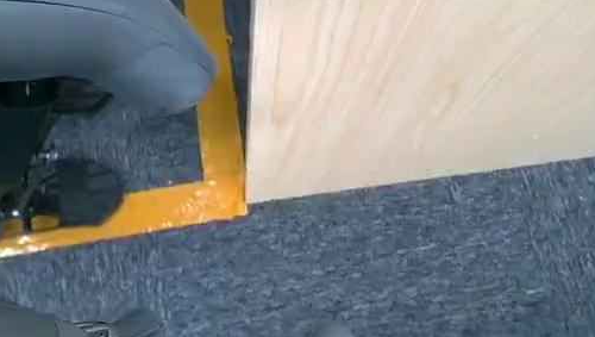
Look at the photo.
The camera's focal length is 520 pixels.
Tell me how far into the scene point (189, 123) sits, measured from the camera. ~76.9 centimeters
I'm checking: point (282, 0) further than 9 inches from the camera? yes
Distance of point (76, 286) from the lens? ~67.8 centimeters
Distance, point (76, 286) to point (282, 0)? ~53.0 centimeters
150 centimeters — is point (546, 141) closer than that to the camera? yes
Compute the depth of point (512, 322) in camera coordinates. ~72.3 centimeters
